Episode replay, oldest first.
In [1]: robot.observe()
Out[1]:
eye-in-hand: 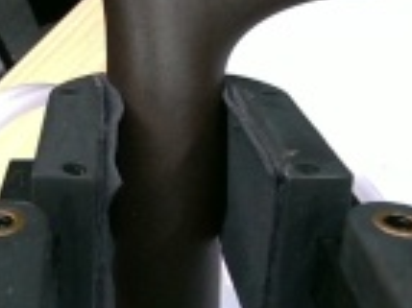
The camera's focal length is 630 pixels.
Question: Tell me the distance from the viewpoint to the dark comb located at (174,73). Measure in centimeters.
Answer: around 9.8 cm

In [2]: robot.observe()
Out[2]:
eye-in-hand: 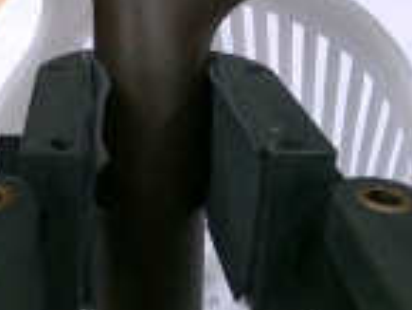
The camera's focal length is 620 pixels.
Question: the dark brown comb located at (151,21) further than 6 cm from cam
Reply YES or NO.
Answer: YES

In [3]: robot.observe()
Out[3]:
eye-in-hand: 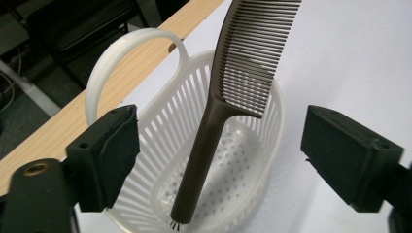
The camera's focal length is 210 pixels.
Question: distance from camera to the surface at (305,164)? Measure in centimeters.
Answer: around 20.6 cm

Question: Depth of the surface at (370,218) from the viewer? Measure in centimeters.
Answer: around 17.5 cm

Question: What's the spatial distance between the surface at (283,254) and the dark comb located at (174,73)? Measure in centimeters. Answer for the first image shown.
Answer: around 3.3 cm

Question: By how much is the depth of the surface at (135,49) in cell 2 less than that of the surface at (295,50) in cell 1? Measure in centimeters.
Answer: 26.3 cm

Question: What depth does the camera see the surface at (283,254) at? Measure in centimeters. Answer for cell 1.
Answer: around 8.3 cm

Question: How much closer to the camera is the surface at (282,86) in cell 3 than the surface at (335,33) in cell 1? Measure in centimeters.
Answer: 10.0 cm

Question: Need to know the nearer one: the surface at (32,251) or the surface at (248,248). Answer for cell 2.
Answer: the surface at (32,251)

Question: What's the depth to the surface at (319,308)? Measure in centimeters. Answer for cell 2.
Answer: around 8.4 cm

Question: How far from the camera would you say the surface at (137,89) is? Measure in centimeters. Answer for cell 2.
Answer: around 9.8 cm

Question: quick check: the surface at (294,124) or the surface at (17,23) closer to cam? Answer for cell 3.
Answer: the surface at (294,124)

